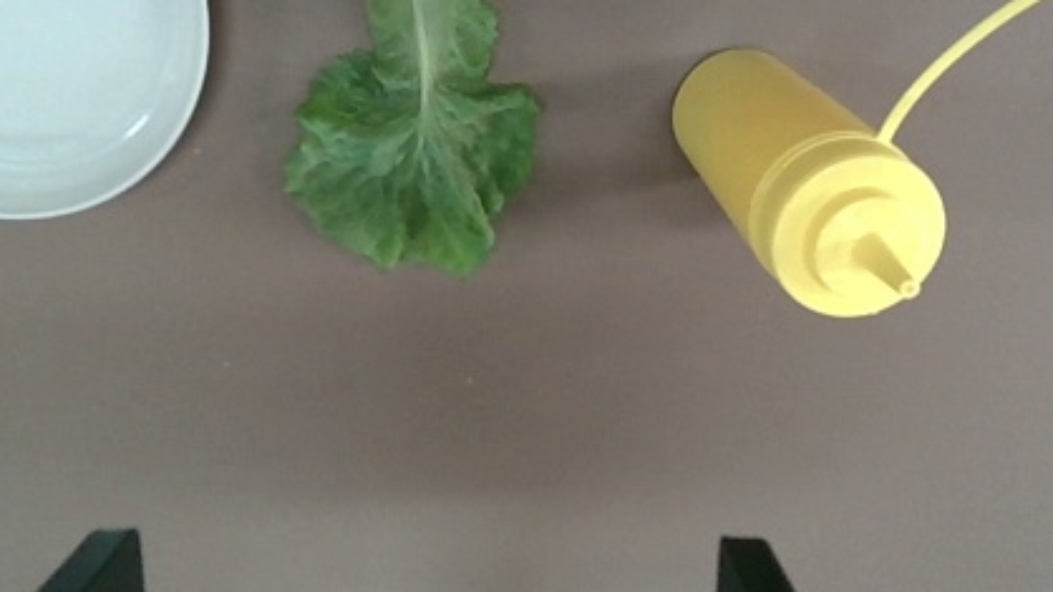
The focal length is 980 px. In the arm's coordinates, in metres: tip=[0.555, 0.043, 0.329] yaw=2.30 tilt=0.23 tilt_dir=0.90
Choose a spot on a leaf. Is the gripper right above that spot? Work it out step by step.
Leaf: pixel (416, 124)
Where the gripper would land: (447, 108)
Error right in the picture ≈ -0.014 m
Error up in the picture ≈ -0.007 m
Picture right, in the arm's axes = (cos(yaw), sin(yaw)) = (cos(2.30), sin(2.30)) = (-0.666, 0.746)
Picture up, in the arm's axes = (-sin(yaw), cos(yaw)) = (-0.746, -0.666)
Move = error right × picture right + error up × picture up = -0.014 × (-0.666, 0.746) + (-0.007) × (-0.746, -0.666) = (0.015, -0.006) m
Goal = tip + move = (0.555, 0.043) + (0.015, -0.006) = (0.570, 0.037) m
Length of the move = √(0.015² + (-0.006)²) = 0.016 m
Lined up (within 0.02 m)? 0.016 < 0.02, so yes
